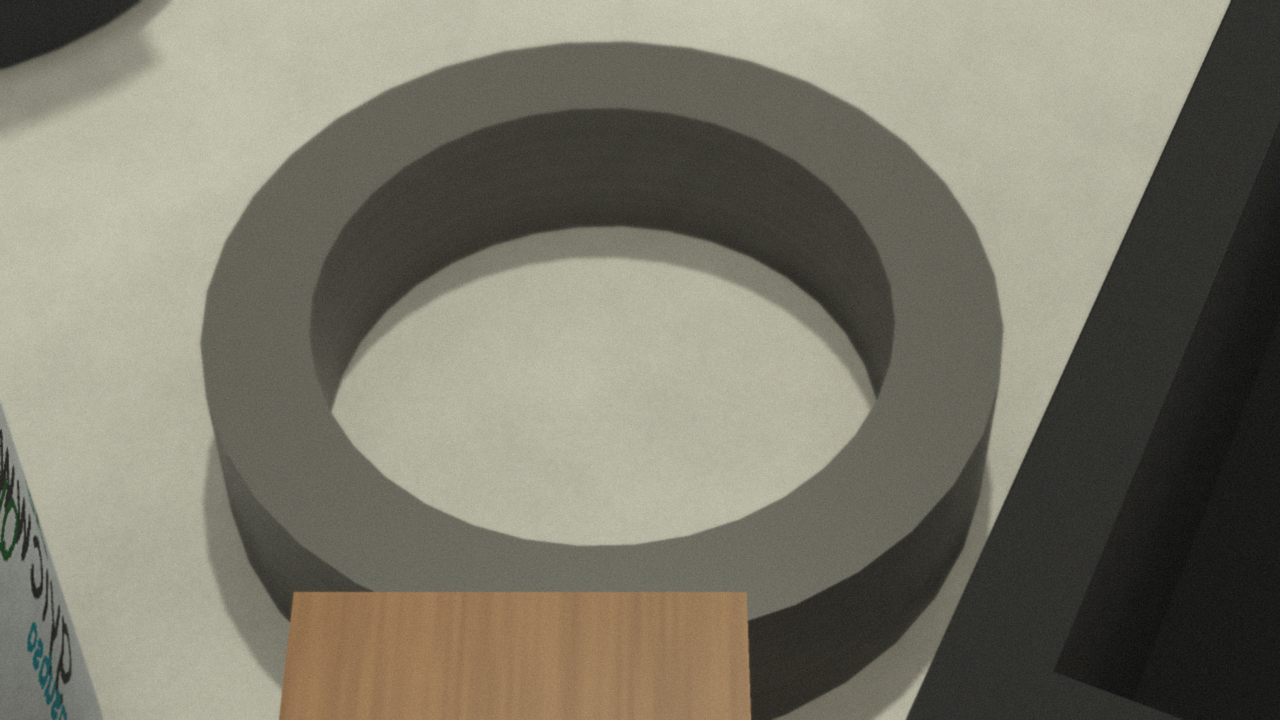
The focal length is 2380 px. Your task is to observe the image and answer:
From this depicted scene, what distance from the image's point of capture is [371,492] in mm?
290

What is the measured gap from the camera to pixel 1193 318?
0.589 feet

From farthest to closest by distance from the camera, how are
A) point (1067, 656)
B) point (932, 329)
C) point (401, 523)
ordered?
point (932, 329) > point (401, 523) > point (1067, 656)

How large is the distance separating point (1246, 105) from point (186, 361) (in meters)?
0.182

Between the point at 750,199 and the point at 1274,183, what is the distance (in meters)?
0.130

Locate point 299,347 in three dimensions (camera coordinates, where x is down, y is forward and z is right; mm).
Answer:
(-2, 305, -44)

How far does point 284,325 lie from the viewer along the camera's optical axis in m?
0.307

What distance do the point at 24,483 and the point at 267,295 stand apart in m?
0.066

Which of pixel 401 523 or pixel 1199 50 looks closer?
pixel 401 523

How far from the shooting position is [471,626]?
23.8 cm

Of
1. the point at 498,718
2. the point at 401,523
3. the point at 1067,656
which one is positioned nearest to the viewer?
the point at 1067,656

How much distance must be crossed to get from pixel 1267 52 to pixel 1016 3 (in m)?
0.188

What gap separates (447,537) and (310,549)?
16 millimetres

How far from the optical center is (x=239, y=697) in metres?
0.299

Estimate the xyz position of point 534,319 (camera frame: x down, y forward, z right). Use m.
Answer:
(-0.006, 0.340, -0.015)

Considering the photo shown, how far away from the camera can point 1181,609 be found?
0.304 m

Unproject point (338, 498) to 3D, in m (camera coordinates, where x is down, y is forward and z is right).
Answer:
(0.017, 0.289, -0.037)

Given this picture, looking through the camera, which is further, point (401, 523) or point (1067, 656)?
point (401, 523)

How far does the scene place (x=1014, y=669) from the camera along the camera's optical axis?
0.159 meters

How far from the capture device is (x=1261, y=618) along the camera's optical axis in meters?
0.303

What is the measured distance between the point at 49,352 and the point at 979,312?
0.131 metres

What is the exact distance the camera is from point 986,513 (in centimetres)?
31.7
